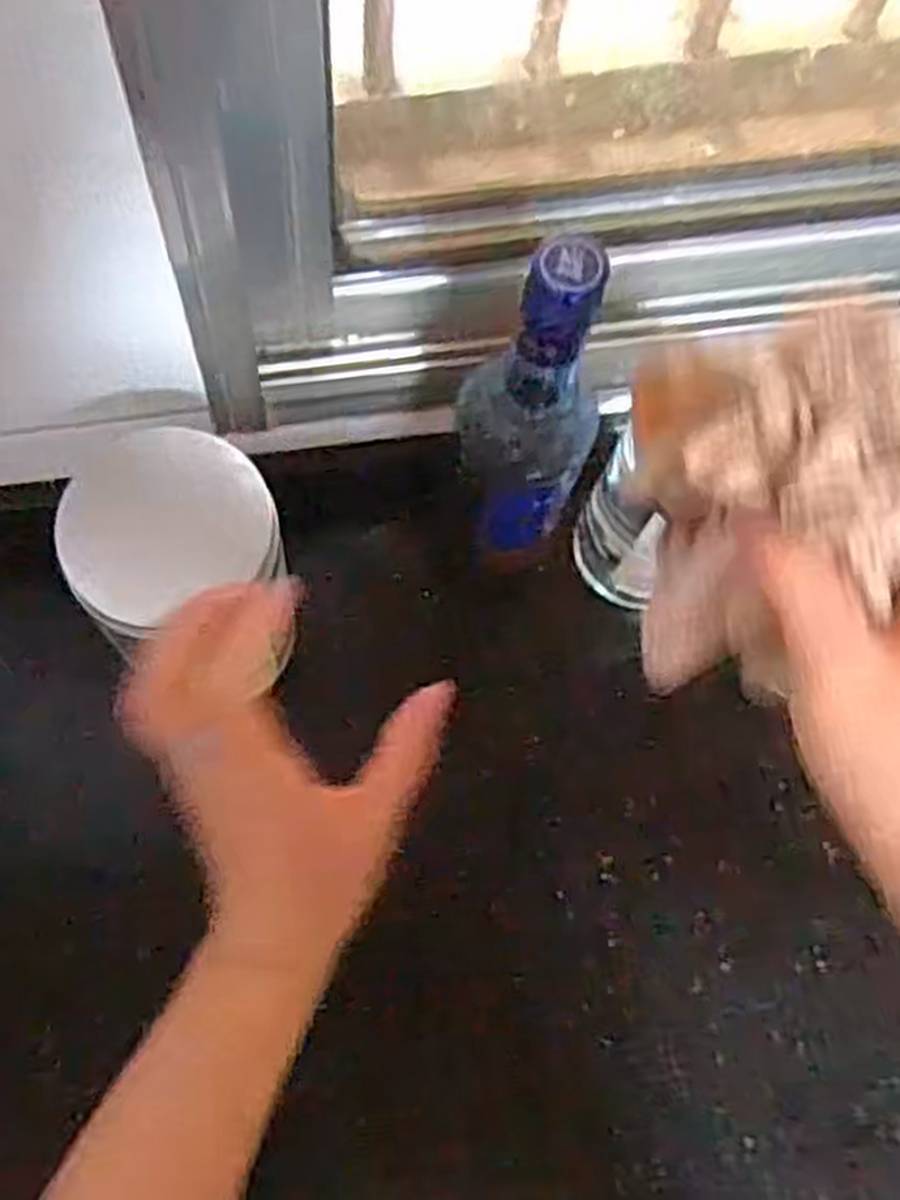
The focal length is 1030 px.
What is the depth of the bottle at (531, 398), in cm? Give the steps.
Endpoints: (542, 242), (519, 561)
True span ≈ 14.4 cm
Span in the image = √((542 - 519)² + (561 - 242)²) = 320 px
Depth = focal length × true span / span in the image = 1030 × 14.4 / 320 = 46.4 cm
